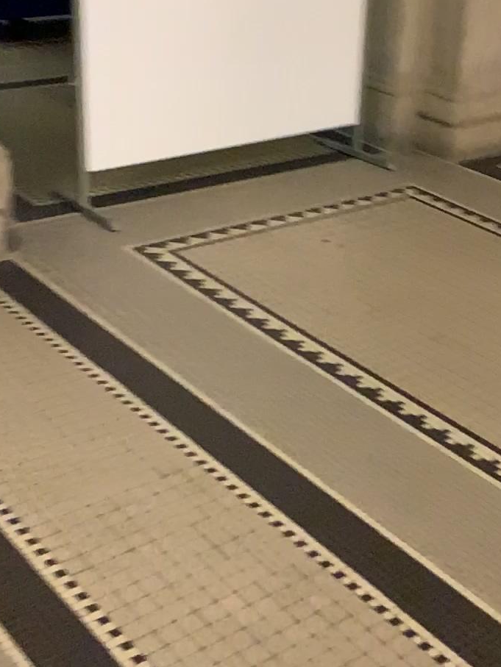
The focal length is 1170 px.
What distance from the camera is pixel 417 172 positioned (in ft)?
14.7

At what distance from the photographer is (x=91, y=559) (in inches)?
91.1

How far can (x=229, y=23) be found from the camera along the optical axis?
4086mm

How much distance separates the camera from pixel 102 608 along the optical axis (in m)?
2.18

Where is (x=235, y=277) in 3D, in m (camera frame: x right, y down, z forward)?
(-0.05, -0.17, 3.53)

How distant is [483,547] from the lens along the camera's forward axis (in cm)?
237

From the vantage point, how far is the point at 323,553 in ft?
7.70

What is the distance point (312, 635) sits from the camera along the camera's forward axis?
213 cm

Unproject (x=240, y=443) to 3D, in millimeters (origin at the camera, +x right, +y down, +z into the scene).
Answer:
(-21, 246, 2693)

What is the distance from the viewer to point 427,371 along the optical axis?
3035 millimetres

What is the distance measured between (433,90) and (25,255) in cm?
194

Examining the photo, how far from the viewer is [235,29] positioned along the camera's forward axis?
162 inches

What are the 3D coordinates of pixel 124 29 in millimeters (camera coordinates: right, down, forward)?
(-423, -1018, 3896)
